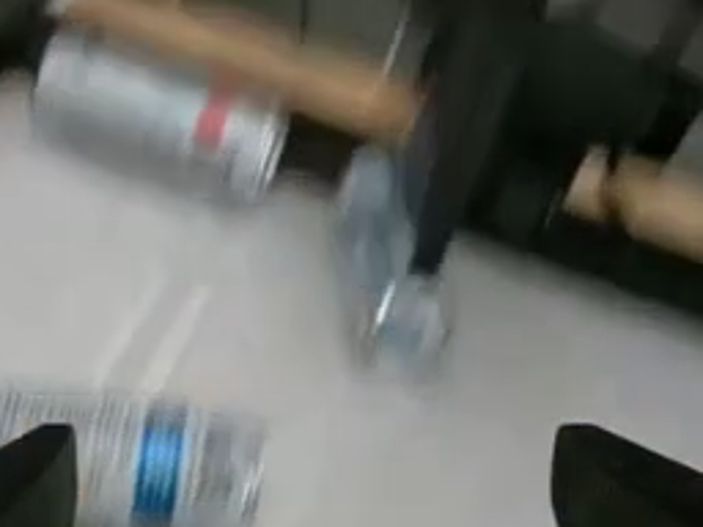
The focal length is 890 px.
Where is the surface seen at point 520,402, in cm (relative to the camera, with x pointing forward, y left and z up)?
(50.3, -9.1, -7.7)

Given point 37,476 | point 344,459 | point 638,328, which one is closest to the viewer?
point 37,476

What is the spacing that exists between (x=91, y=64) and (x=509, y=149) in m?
0.263

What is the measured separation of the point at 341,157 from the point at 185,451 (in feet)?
1.020

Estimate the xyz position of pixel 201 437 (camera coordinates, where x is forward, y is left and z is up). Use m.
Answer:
(0.352, 0.061, -0.070)

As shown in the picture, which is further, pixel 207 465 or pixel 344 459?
pixel 344 459

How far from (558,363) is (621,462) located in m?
0.450

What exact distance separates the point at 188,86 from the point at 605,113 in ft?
0.802

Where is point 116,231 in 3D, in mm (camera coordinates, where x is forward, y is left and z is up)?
(513, 139, 19)

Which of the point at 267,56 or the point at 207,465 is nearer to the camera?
the point at 207,465

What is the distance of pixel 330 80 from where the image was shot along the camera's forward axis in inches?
27.58

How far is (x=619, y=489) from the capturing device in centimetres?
9.3

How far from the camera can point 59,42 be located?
54.8 centimetres

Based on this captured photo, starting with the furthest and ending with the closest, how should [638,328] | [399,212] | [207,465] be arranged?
[638,328] → [399,212] → [207,465]

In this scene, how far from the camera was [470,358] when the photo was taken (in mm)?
517

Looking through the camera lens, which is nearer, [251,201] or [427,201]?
[427,201]

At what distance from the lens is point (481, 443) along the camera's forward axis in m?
0.472

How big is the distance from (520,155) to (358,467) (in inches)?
9.26

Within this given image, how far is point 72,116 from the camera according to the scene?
54.0 cm

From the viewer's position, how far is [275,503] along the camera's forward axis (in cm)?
40.7

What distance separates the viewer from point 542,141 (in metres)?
0.562

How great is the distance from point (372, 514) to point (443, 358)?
0.120m

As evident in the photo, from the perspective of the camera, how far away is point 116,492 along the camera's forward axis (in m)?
0.334
